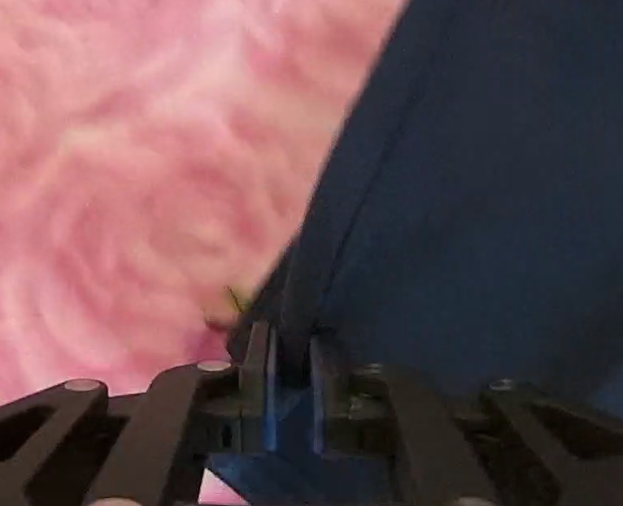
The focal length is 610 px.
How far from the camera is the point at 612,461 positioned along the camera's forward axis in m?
0.070

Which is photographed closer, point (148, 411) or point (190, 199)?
point (148, 411)

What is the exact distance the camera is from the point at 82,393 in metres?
0.093

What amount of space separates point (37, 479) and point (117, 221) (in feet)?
0.472

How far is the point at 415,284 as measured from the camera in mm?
164

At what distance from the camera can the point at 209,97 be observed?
0.673ft

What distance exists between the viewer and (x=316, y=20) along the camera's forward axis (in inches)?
8.02

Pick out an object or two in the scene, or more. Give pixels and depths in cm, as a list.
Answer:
- navy blue garment (615, 65): 16.5 cm
- pink rose blanket (60, 41): 22.2 cm

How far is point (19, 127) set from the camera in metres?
0.215

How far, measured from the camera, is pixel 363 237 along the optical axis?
6.40 inches

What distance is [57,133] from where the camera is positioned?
0.695 ft

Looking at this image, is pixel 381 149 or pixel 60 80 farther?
pixel 60 80

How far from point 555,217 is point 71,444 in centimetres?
14.2

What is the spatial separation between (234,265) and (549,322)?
0.321ft

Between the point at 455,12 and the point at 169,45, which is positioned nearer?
the point at 455,12

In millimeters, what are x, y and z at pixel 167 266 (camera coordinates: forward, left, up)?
(197, 47, -5)

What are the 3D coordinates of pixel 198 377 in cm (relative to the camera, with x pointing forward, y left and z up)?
(10.3, 1.9, -2.2)

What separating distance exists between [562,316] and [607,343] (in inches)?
0.69
